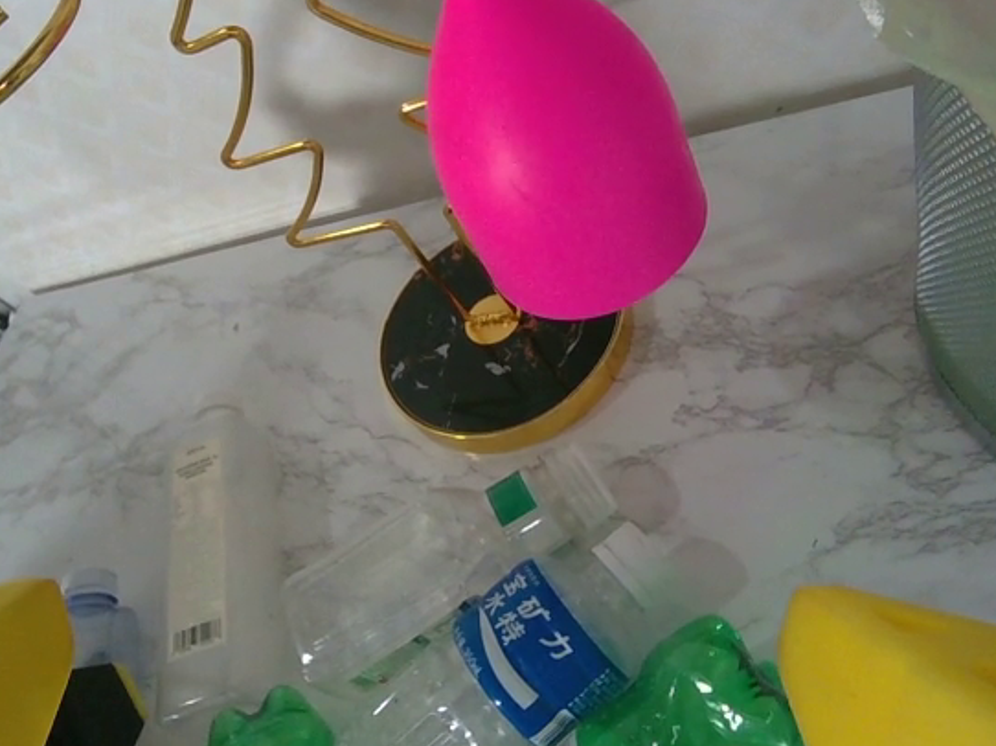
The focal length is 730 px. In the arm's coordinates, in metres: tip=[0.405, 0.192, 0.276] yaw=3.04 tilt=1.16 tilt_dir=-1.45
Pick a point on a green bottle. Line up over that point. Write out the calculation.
Green bottle: pixel (669, 712)
Going straight down, the gripper lands: below the image
Offset right in the image ≈ -0.005 m
Offset up in the image ≈ 0.025 m
Image right, in the arm's axes = (cos(yaw), sin(yaw)) = (cos(3.04), sin(3.04)) = (-0.995, 0.101)
Image up, in the arm's axes = (-sin(yaw), cos(yaw)) = (-0.101, -0.995)
Move = offset right × image right + offset up × image up = -0.005 × (-0.995, 0.101) + 0.025 × (-0.101, -0.995) = (0.002, -0.025) m
Goal = tip + move = (0.405, 0.192) + (0.002, -0.025) = (0.407, 0.167) m
Length of the move = √(0.002² + (-0.025)²) = 0.025 m
Already lined up (within 0.02 m)? 0.025 ≥ 0.02, so no
